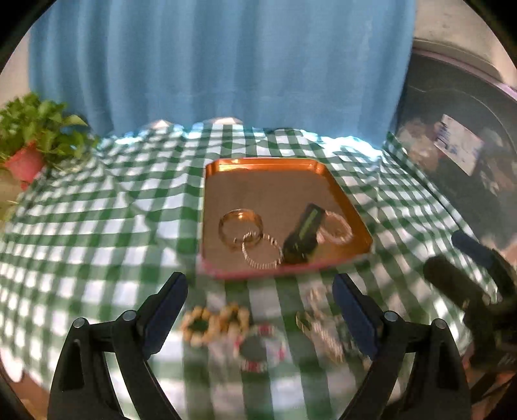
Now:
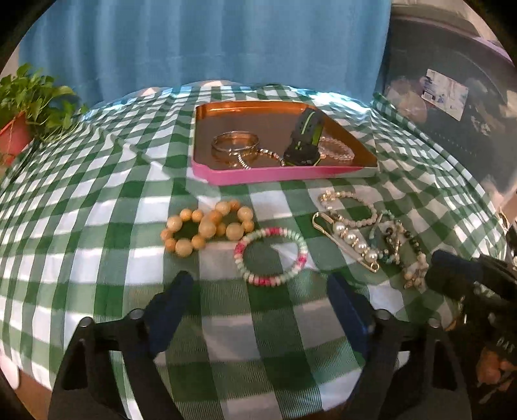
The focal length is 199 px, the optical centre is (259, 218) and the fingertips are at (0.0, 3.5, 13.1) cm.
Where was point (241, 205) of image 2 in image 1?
[241, 306]
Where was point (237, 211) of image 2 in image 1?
[237, 313]
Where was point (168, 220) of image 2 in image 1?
[183, 315]
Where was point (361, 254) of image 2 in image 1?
[329, 349]
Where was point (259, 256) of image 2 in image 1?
[251, 348]
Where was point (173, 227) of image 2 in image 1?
[188, 322]
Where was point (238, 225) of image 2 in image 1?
[237, 324]
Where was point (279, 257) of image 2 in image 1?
[265, 350]
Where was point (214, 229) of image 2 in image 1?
[219, 328]
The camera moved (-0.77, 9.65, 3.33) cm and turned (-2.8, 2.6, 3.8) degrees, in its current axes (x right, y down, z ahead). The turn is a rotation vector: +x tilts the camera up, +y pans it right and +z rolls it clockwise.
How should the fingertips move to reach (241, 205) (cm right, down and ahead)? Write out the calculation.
Same point in image 1: (241, 306)
Lens distortion: too large to triangulate
Estimated depth ≈ 17.5 cm
Right of the camera = (x - centre x) × depth / focal length = (241 - 259) × 17.5 / 199 = -1.6 cm
Down from the camera = (y - centre y) × depth / focal length = (205 - 218) × 17.5 / 199 = -1.1 cm
From the fingertips = (right, down, depth) - fingertips = (-1.6, -1.1, 17.5) - (0.0, 3.5, 13.1) = (-1.6, -4.6, 4.4) cm
Between the fingers? no
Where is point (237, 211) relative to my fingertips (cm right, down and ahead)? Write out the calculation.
Same point in image 1: (237, 313)
Lens distortion: too large to triangulate
Estimated depth ≈ 16.0 cm
Right of the camera = (x - centre x) × depth / focal length = (237 - 259) × 16.0 / 199 = -1.8 cm
Down from the camera = (y - centre y) × depth / focal length = (211 - 218) × 16.0 / 199 = -0.6 cm
From the fingertips = (right, down, depth) - fingertips = (-1.8, -0.6, 16.0) - (0.0, 3.5, 13.1) = (-1.8, -4.1, 2.9) cm
Between the fingers? no
